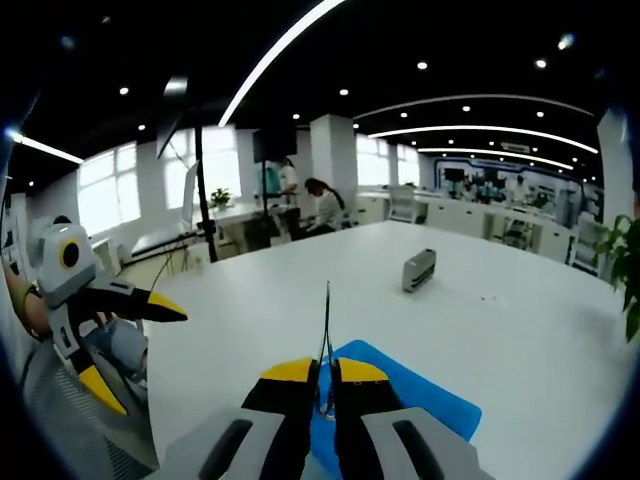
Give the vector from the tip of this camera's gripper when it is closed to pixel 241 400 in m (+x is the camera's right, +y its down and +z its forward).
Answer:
(-0.100, 0.108, 0.068)

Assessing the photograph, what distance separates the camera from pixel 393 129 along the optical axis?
14.644 ft

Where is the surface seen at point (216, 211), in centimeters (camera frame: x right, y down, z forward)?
(-140.5, -59.3, 250.7)

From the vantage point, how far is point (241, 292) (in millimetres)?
452

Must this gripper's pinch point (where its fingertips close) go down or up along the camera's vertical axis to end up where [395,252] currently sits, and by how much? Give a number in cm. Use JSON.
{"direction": "up", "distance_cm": 7.4}

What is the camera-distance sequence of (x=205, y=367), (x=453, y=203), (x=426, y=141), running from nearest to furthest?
1. (x=205, y=367)
2. (x=453, y=203)
3. (x=426, y=141)

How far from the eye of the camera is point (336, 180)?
3907 millimetres

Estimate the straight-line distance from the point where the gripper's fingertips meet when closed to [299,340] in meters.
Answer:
0.193

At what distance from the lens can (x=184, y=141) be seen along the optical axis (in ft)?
9.958

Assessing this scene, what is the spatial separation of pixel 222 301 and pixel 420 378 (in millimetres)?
399

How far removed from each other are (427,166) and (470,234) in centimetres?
448.1

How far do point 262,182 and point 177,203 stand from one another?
9.114 ft

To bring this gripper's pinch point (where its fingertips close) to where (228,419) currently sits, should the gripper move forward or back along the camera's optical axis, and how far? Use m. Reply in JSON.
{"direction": "back", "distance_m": 0.080}

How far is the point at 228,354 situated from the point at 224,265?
40.2 cm

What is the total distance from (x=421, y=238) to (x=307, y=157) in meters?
4.325

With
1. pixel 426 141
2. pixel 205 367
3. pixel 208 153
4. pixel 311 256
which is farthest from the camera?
pixel 426 141

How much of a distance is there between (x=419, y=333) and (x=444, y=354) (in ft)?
0.194

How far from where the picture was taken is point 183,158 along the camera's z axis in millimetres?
3138

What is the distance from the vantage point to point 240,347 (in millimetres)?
285

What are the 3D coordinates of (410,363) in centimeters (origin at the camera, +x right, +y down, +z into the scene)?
(11.7, 14.3, 23.9)

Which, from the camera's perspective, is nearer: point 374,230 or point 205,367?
point 205,367

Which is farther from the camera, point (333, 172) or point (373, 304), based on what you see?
point (333, 172)

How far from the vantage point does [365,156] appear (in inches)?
196.96

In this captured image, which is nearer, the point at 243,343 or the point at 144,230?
the point at 243,343

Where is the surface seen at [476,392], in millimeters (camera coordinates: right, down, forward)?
(187, 166, 165)

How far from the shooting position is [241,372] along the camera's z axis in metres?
0.237

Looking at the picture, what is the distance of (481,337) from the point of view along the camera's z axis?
0.827ft
